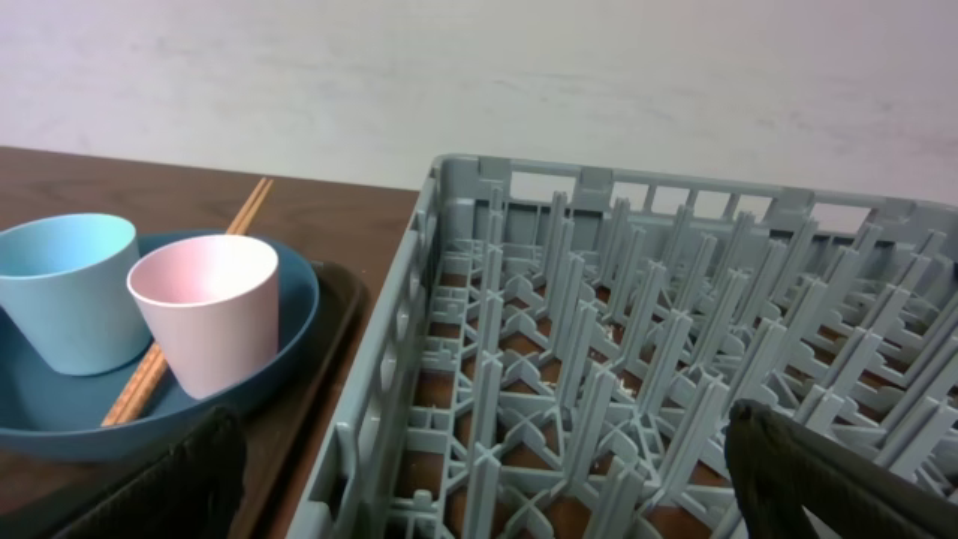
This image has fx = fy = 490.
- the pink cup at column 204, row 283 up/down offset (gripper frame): Down 6.5 centimetres
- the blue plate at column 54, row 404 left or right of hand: Left
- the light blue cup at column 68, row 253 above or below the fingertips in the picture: Above
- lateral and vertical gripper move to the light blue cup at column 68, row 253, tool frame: Left 26.4 centimetres, down 5.0 centimetres
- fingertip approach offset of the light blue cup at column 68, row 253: 21.2 centimetres
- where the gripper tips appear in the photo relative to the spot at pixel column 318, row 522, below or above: Above
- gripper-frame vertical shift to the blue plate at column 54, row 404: Down 12.2 centimetres
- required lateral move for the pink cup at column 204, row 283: Left
